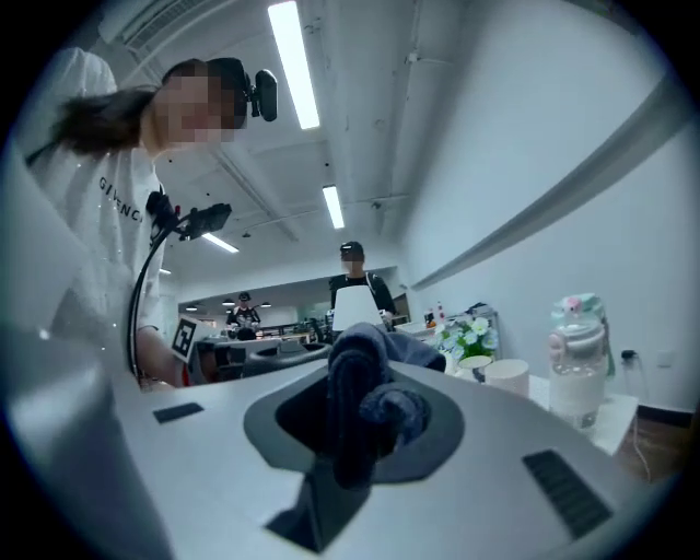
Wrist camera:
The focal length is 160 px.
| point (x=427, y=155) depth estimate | 196.6 centimetres. |
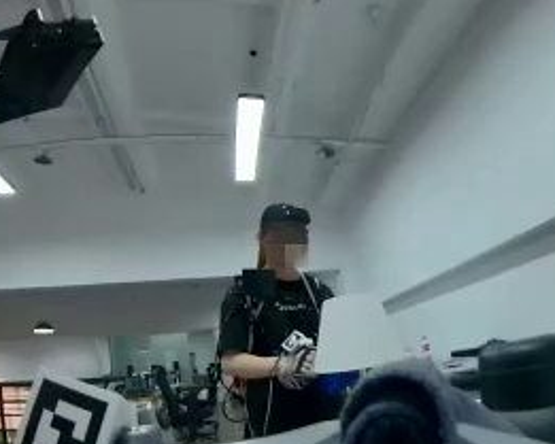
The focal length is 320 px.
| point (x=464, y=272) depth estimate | 221.8 centimetres. |
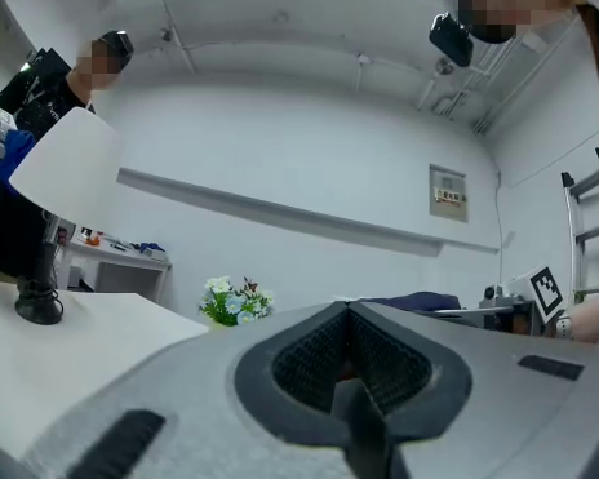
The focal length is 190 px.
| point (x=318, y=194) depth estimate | 163.2 centimetres. |
